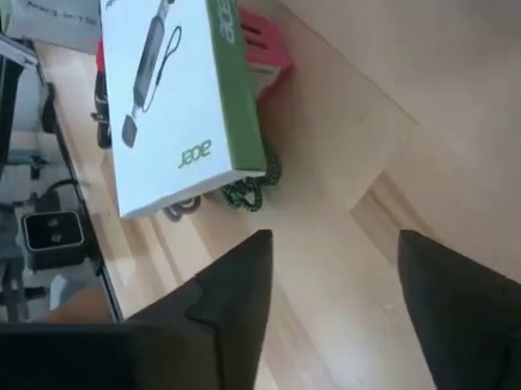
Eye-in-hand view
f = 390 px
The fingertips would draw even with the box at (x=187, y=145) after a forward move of 4 centimeters.
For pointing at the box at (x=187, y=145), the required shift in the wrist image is up.
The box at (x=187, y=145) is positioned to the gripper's left.
